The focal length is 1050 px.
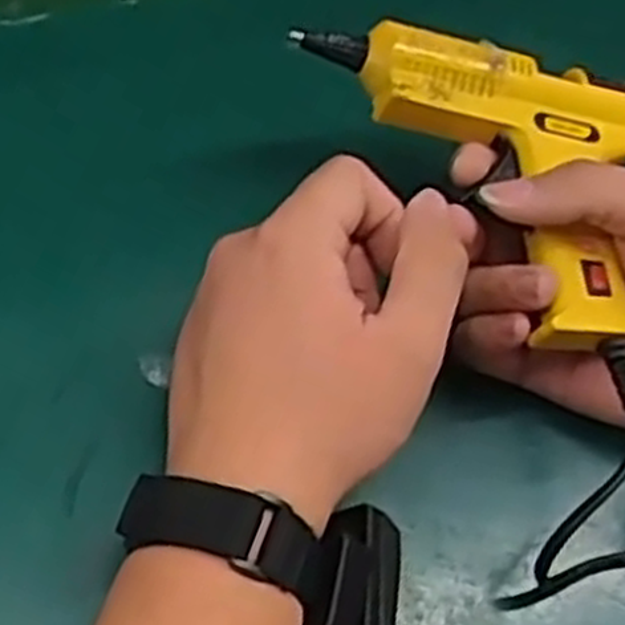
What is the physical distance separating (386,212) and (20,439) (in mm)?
172

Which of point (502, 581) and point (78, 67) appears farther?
point (78, 67)

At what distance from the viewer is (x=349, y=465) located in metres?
0.35

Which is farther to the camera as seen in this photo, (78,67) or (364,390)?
(78,67)

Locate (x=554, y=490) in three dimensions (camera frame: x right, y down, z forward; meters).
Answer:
(0.096, 0.071, 0.433)

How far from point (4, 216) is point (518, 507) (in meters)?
0.26

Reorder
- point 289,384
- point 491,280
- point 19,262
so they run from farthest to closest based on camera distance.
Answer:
point 19,262
point 491,280
point 289,384

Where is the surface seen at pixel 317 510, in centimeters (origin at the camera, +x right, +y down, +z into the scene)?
(0.2, 6.4, 34.5)

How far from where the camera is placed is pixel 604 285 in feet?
1.31

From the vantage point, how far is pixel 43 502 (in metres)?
0.40

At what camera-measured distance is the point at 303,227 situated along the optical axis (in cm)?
36.4

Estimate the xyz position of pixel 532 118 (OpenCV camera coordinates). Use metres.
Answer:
(0.087, -0.077, 0.429)

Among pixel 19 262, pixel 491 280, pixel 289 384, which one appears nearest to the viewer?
pixel 289 384

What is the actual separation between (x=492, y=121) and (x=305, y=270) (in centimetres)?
11.8

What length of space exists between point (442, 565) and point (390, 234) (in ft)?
0.42

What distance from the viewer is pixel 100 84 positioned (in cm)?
49.4

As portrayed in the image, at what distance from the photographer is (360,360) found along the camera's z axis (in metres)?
0.35

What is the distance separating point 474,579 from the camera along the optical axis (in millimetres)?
413

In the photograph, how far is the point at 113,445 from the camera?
0.41 metres

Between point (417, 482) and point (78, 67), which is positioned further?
point (78, 67)

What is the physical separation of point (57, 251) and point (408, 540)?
0.659ft

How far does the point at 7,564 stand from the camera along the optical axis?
39.0 centimetres

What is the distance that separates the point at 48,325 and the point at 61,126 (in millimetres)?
101
